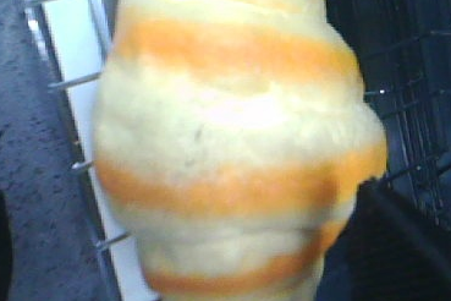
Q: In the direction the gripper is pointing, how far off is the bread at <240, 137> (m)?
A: roughly 0.020 m
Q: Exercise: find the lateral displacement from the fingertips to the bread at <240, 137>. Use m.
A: right 0.011 m
